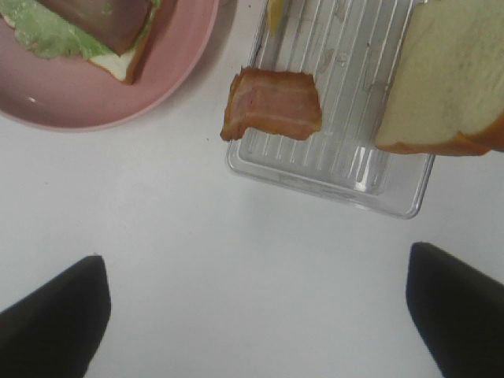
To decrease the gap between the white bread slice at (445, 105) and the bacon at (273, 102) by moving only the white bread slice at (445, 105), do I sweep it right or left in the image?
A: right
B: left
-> B
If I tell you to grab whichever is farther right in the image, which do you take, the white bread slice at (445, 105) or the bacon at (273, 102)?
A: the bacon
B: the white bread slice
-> B
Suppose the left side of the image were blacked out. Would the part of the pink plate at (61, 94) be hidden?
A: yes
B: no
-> A
